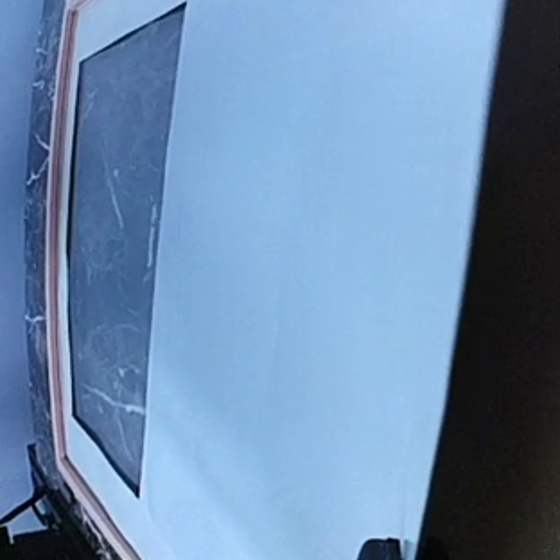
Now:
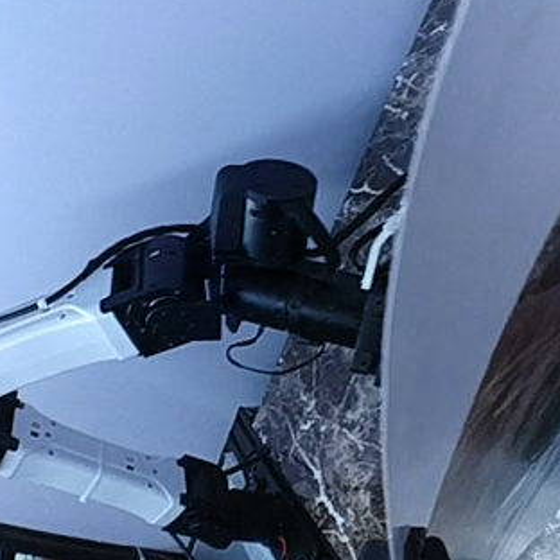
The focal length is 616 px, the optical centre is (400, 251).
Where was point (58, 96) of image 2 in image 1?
out of view
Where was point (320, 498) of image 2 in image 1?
[83, 517]
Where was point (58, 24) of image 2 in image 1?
out of view
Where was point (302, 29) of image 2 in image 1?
out of view
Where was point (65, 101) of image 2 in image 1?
out of view
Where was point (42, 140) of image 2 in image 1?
out of view
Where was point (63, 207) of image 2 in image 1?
out of view
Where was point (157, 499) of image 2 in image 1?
out of view
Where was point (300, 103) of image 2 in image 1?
out of view
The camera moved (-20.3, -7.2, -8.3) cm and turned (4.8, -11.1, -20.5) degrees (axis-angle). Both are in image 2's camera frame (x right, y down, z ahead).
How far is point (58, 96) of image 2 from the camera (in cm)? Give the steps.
In image 1: out of view, so can't triangulate
Estimated depth ≈ 63.3 cm
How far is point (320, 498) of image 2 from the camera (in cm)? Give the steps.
In image 1: (83, 517)
Lens distortion: too large to triangulate
Estimated depth ≈ 63.3 cm
